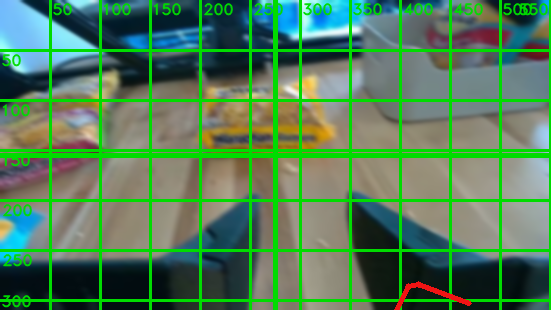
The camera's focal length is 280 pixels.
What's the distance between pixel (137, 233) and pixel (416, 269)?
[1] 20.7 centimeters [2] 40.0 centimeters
[1] 20.7 centimeters
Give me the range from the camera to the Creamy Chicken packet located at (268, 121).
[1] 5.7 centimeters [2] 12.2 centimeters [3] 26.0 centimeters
[3] 26.0 centimeters
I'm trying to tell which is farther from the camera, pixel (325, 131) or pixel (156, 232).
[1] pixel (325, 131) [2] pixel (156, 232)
[1] pixel (325, 131)
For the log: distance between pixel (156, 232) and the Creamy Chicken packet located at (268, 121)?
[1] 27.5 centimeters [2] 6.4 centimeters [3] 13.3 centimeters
[3] 13.3 centimeters
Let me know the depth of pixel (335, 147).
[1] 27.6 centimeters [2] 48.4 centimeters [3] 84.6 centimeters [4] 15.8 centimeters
[1] 27.6 centimeters
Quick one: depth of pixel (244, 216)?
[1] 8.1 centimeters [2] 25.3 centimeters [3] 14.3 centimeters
[1] 8.1 centimeters
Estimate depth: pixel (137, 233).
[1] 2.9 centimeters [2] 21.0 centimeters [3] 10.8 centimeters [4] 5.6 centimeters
[2] 21.0 centimeters
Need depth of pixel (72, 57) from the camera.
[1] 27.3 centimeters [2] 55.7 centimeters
[2] 55.7 centimeters
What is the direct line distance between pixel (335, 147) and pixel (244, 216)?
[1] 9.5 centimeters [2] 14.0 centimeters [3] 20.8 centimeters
[3] 20.8 centimeters
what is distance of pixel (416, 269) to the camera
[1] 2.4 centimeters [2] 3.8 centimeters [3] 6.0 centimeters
[3] 6.0 centimeters
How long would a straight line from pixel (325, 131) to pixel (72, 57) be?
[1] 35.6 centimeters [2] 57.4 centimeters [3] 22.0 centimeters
[2] 57.4 centimeters
